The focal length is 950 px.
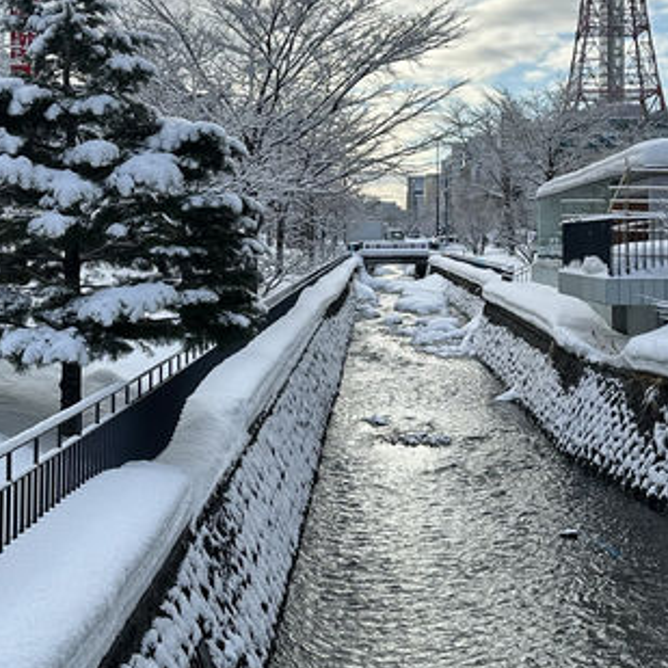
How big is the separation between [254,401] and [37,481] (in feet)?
18.8

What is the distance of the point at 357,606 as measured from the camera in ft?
37.0

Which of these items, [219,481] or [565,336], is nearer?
[219,481]

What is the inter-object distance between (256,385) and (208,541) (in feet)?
15.0

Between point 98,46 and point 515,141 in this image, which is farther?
point 515,141

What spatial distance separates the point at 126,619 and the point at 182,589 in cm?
155

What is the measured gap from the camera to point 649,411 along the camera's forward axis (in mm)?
15394

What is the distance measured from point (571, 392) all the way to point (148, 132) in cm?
1120

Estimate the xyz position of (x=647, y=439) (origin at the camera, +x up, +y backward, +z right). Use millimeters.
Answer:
(-1707, -15288, 5088)

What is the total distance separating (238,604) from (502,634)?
9.48 ft

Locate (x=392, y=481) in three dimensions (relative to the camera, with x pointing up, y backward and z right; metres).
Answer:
(-2.46, -16.41, 1.02)

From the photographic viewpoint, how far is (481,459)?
17756 mm

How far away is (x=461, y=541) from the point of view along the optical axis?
43.5 feet

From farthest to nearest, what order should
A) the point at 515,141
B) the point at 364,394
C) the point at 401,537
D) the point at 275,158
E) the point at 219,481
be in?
the point at 515,141, the point at 364,394, the point at 275,158, the point at 401,537, the point at 219,481

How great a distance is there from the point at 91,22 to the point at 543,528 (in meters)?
9.02

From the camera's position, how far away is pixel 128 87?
11.1 meters

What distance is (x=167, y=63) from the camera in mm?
20247

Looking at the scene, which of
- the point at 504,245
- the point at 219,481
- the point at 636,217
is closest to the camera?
the point at 219,481

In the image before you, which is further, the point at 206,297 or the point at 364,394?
the point at 364,394

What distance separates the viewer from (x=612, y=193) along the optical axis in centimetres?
1965

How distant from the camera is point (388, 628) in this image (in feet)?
35.0

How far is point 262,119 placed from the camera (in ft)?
64.3

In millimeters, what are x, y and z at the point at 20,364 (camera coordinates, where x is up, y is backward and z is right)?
(-284, -10285, -3231)
